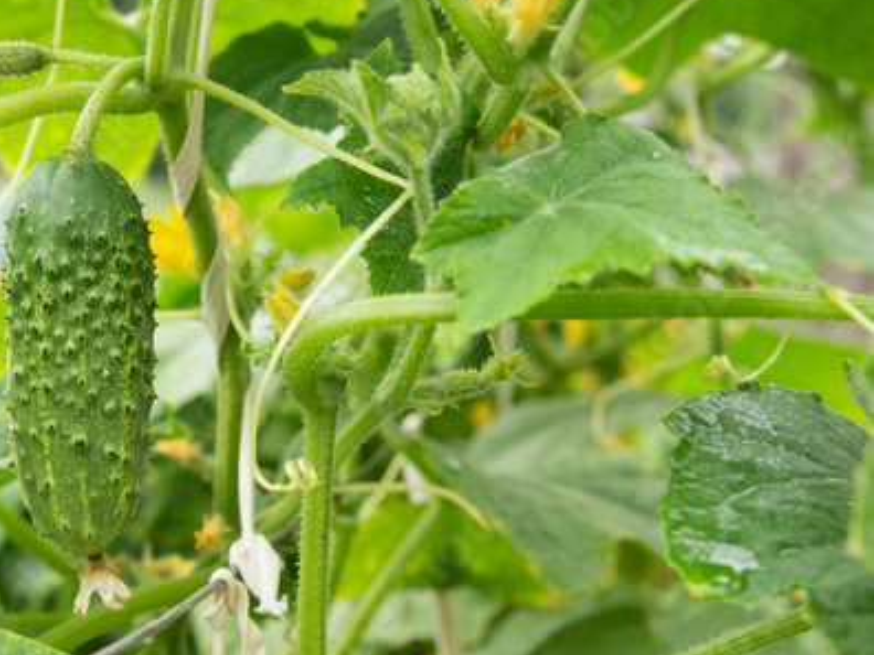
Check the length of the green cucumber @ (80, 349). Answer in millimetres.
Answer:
110 mm.
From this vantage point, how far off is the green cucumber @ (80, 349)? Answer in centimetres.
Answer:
41.1 cm.
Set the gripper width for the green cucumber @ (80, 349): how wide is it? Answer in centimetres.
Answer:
3.8 cm.
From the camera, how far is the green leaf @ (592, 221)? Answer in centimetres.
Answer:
35.9 cm.
